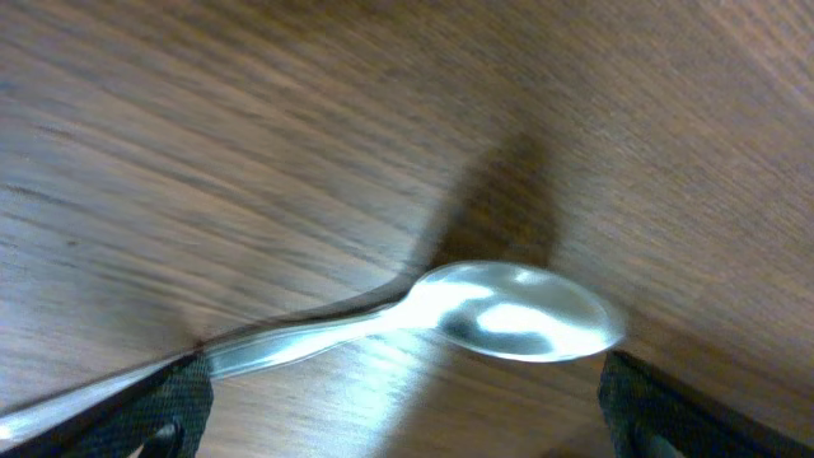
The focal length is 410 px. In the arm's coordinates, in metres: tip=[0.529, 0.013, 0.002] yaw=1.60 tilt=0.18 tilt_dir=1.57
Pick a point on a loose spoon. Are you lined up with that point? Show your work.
Loose spoon: at (510, 312)
Where the gripper would land: (396, 341)
Offset right in the picture ~ 0.026 m
Offset up in the picture ~ 0.011 m
Picture right, in the arm's axes = (cos(yaw), sin(yaw)) = (cos(1.60), sin(1.60)) = (-0.029, 1.000)
Picture up, in the arm's axes = (-sin(yaw), cos(yaw)) = (-1.000, -0.029)
Move = offset right * picture right + offset up * picture up = 0.026 * (-0.029, 1.000) + 0.011 * (-1.000, -0.029) = (-0.012, 0.026) m
Target = tip + move = (0.529, 0.013) + (-0.012, 0.026) = (0.517, 0.039) m
Length of the move = sqrt((-0.012)**2 + 0.026**2) = 0.029 m
Lined up (within 0.02 m)? 0.029 >= 0.02, so no
